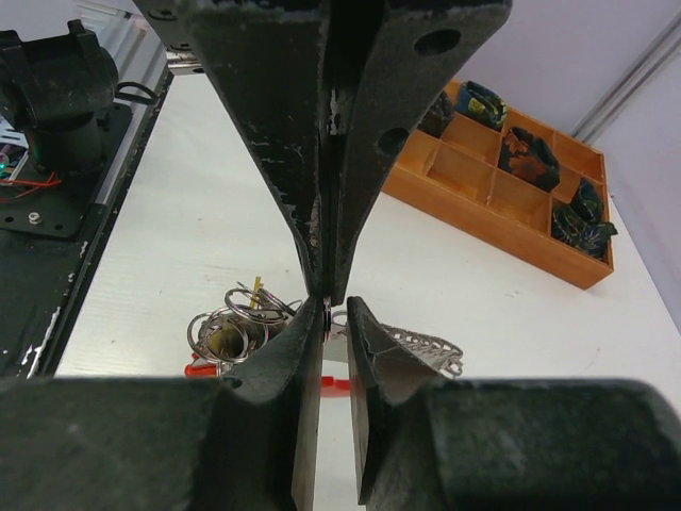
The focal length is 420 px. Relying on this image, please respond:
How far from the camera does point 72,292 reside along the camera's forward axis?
0.361 meters

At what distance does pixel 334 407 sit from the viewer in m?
0.367

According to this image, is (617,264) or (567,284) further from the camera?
(617,264)

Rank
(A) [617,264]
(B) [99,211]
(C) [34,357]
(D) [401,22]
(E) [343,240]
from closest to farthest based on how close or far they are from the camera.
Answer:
(D) [401,22]
(E) [343,240]
(C) [34,357]
(B) [99,211]
(A) [617,264]

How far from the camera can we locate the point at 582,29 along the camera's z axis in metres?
0.629

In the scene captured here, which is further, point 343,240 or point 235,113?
point 343,240

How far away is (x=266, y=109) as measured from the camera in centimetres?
8.0

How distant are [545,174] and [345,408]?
394mm

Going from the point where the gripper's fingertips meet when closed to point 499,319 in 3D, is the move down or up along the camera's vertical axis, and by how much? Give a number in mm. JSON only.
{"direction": "down", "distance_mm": 55}

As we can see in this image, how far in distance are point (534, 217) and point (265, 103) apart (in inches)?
22.20

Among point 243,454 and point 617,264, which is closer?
point 243,454

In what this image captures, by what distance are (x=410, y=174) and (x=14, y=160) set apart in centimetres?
42.2

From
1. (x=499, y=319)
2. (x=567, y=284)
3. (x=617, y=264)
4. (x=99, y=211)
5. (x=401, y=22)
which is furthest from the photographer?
(x=617, y=264)

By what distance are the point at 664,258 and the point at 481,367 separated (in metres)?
0.386

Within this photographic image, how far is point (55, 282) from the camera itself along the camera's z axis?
0.360 metres

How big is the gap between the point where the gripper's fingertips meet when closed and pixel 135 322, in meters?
0.280

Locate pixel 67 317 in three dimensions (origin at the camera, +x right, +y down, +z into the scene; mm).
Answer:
(-231, 52, 348)

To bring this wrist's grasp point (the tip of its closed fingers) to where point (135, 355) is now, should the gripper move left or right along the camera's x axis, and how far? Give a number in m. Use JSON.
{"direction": "left", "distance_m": 0.170}

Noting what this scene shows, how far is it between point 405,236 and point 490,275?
0.114 metres

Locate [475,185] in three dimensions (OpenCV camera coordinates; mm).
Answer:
(189, -99, 580)

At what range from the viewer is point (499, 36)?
25.22 inches

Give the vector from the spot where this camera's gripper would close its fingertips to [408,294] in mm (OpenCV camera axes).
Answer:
(76, 24, 309)

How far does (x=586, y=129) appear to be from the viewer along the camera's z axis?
762mm

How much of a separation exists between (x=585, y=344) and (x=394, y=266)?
248mm

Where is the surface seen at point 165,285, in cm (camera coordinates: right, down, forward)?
(-16.4, 2.7, 38.9)

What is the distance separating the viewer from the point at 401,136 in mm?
98

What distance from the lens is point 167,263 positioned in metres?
0.402
